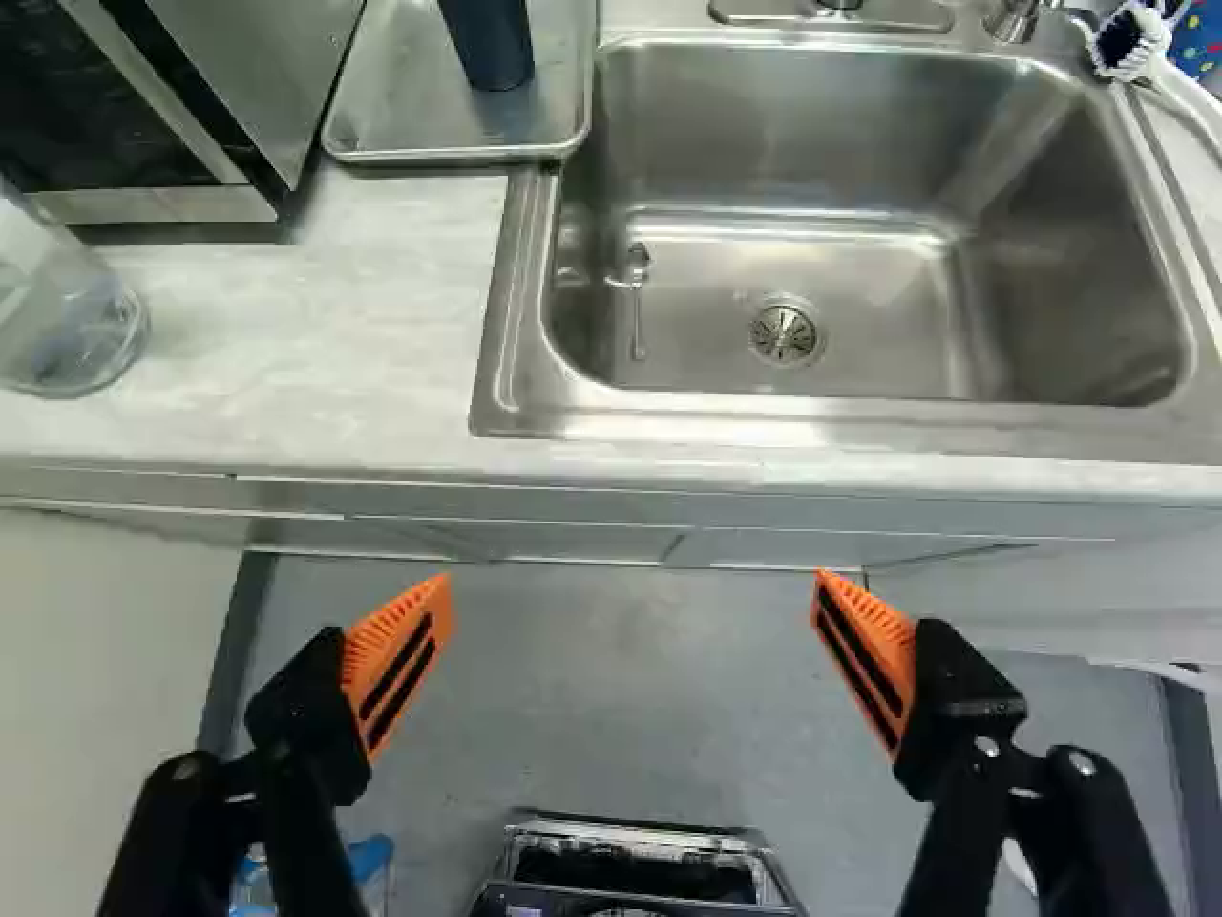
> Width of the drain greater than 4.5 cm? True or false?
true
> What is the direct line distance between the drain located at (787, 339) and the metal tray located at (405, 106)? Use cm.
approx. 48.8 cm
